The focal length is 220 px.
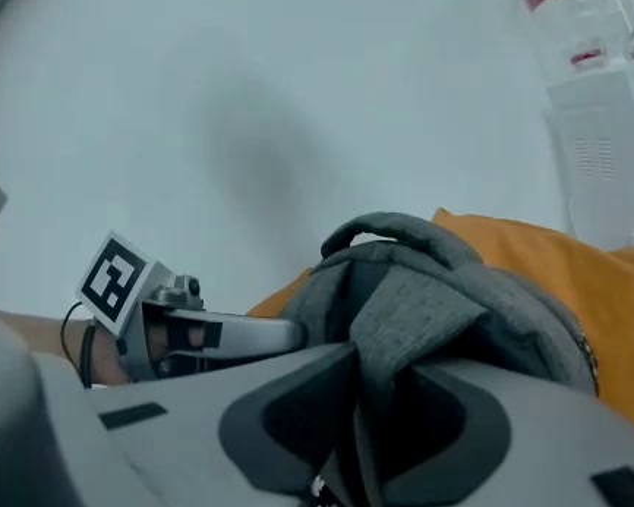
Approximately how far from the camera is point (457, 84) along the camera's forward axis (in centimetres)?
40.0

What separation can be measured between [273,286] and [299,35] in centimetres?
61.0

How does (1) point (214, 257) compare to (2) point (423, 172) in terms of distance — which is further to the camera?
(1) point (214, 257)

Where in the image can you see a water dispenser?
(614, 134)

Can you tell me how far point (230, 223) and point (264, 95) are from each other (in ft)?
0.987

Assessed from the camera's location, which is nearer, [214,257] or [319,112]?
[319,112]

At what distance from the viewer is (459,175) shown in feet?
1.557

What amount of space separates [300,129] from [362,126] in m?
0.141

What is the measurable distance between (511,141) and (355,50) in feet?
1.680

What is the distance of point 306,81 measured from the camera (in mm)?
421

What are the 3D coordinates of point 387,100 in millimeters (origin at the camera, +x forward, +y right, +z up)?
(428, 152, 360)

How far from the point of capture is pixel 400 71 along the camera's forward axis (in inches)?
15.82

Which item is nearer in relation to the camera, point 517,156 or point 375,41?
point 375,41

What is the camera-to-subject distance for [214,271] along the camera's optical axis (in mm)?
556

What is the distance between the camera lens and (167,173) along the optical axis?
48.6cm

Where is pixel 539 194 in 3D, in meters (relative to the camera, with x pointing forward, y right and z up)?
(0.478, 0.716, 0.183)

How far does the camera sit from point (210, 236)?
53.1cm

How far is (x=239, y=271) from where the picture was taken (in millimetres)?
555
